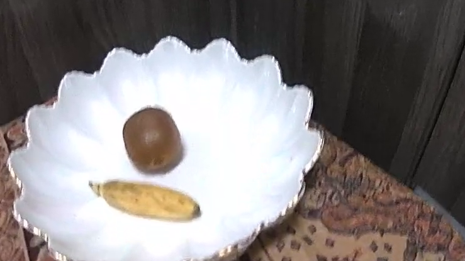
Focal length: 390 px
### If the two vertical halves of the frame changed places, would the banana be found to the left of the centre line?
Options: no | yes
no

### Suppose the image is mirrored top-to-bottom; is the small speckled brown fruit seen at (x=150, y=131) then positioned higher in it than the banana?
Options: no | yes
no

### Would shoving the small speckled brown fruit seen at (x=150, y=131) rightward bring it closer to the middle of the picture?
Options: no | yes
yes

